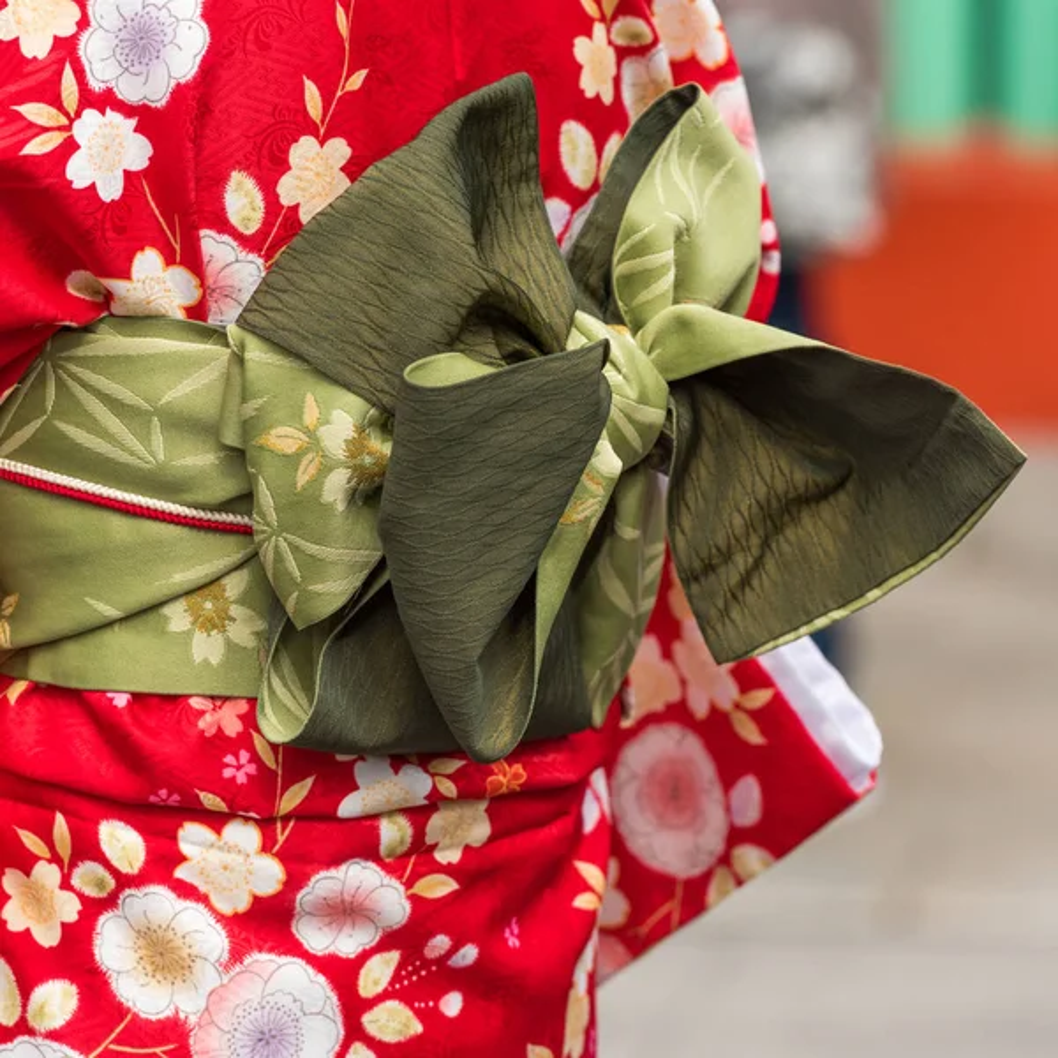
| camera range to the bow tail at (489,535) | 1.3 m |
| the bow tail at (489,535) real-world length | 0.2 m |
